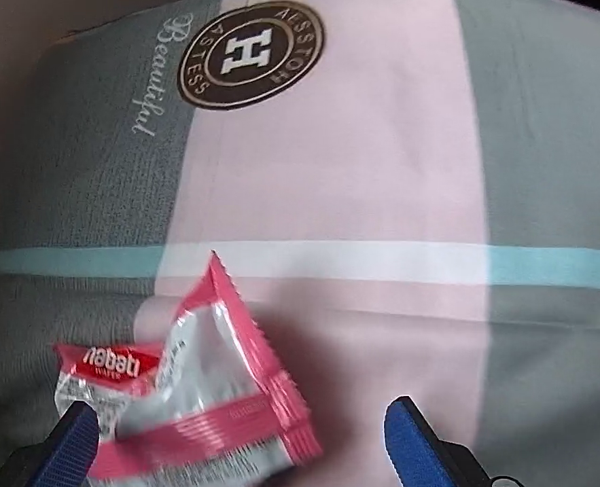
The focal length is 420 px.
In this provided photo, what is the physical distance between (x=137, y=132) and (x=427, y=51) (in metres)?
0.154

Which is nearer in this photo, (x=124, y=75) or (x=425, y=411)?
(x=425, y=411)

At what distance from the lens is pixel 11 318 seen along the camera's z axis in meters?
0.189

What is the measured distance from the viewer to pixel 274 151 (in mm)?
182

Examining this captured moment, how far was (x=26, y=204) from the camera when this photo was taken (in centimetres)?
21.7

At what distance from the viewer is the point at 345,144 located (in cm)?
17.5

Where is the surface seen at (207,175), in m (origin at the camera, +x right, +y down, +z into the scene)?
(-0.042, -0.032, 0.187)

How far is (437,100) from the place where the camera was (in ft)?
0.562

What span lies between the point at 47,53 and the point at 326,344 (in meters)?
0.324

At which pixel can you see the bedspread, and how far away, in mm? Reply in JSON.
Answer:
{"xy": [317, 164], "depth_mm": 175}

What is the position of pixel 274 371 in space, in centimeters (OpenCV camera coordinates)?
(-0.7, 3.8, 12.0)

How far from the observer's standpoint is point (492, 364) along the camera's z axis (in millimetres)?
131

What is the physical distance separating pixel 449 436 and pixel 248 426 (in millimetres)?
70

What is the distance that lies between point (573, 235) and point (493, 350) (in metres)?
0.057

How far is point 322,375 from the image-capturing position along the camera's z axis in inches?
5.68

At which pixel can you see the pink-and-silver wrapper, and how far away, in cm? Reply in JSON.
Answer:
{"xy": [202, 401], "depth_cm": 11.3}

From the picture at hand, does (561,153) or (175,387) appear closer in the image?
(175,387)

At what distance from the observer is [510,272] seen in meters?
0.141

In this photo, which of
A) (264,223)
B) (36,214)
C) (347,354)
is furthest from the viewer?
(36,214)
